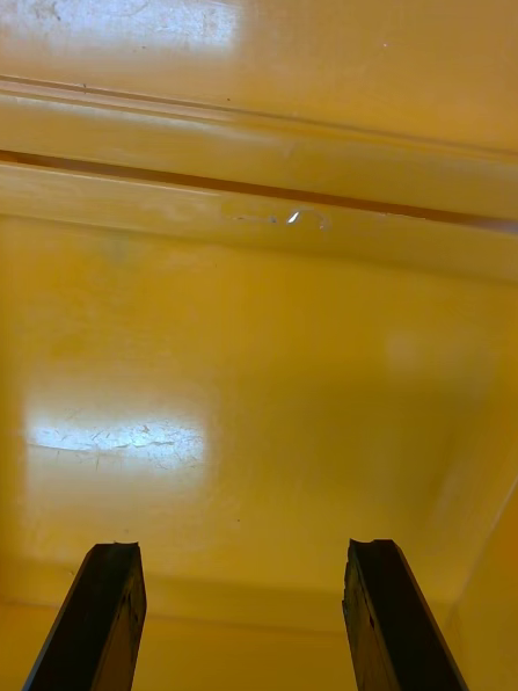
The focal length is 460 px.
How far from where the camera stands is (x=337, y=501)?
261 millimetres

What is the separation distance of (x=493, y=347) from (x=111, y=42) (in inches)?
8.30

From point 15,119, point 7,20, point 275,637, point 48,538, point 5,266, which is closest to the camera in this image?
point 15,119

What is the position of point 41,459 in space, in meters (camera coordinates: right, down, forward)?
(-0.121, 0.063, 0.248)

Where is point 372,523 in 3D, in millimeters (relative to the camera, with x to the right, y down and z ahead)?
(66, 104, 269)

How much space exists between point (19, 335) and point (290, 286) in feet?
0.434

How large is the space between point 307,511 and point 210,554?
68 millimetres

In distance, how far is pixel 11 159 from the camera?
0.125 meters

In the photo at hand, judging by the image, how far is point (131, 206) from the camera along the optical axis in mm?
130

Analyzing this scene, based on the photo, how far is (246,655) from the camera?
0.299 m

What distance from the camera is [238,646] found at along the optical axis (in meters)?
0.301

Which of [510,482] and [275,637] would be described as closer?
[510,482]

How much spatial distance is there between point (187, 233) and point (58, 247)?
94 millimetres

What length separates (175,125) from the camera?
122 millimetres

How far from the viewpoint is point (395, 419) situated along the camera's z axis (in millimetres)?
238

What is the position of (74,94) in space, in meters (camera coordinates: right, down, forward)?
(-0.072, -0.098, 0.174)

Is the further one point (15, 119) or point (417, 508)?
point (417, 508)

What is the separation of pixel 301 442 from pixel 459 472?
9.0 centimetres

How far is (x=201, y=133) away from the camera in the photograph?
0.401ft

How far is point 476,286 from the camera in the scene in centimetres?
20.9

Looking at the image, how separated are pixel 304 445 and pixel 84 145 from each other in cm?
17.8

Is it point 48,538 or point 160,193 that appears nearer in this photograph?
point 160,193

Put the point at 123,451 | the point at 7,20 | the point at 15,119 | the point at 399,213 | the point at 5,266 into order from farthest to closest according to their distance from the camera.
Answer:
the point at 123,451 → the point at 5,266 → the point at 7,20 → the point at 399,213 → the point at 15,119
